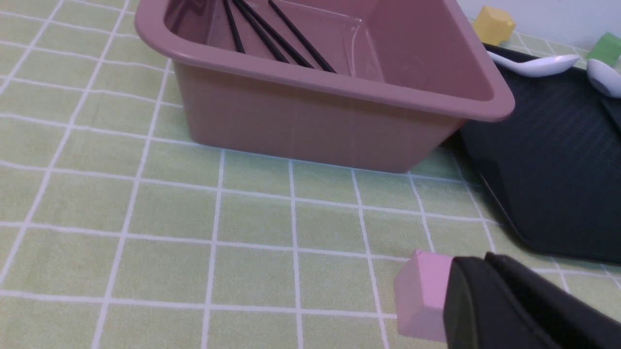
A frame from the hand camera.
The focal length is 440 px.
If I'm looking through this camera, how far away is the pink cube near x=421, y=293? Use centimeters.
22.7 cm
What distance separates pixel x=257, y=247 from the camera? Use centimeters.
25.6 cm
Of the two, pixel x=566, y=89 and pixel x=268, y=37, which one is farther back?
pixel x=566, y=89
